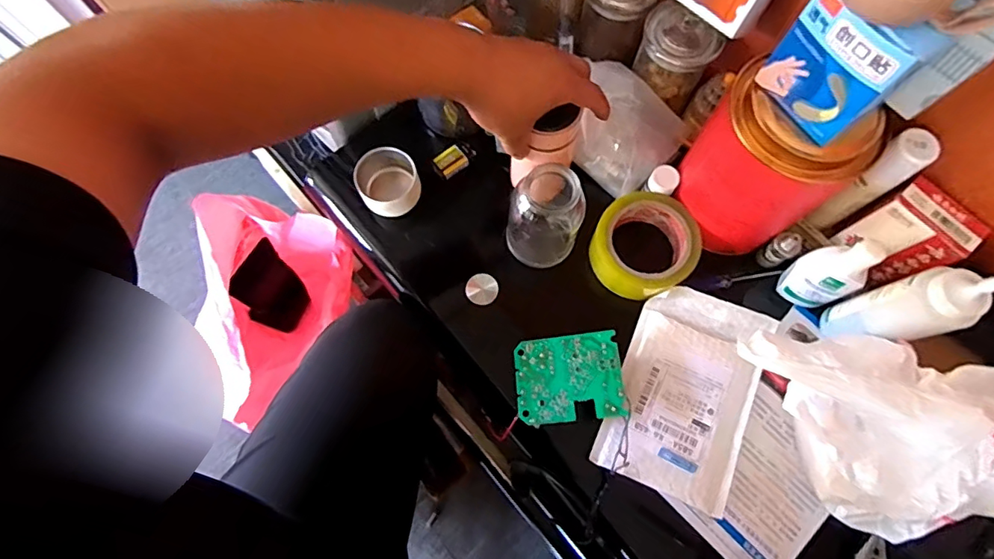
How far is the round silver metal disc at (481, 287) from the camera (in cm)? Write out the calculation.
Opposite edges: (464, 289), (499, 289)
Real size ≈ 3.9 cm
Size in pixels = 499 - 464 = 35 px
Focal length ≈ 510 px
Distance from the camera = focal length · real size / size in pixels = 510 · 3.9 / 35 = 56.8 cm
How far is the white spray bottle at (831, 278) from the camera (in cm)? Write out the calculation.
Opposite edges: (777, 293), (885, 251)
Real size ≈ 11.2 cm
Size in pixels = √((885 - 777)² + (293 - 251)²) = 116 px
Distance from the camera = focal length · real size / size in pixels = 510 · 11.2 / 116 = 49.2 cm
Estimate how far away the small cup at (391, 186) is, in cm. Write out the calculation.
Opposite edges: (387, 146), (387, 218)
Real size ≈ 8.1 cm
Size in pixels = 218 - 146 = 72 px
Distance from the camera = focal length · real size / size in pixels = 510 · 8.1 / 72 = 57.4 cm
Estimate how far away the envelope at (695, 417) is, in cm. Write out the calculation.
Opposite edges: (721, 300), (654, 489)
Real size ≈ 19.9 cm
Size in pixels = √((721 - 654)² + (489 - 300)²) = 201 px
Distance from the camera = focal length · real size / size in pixels = 510 · 19.9 / 201 = 50.5 cm
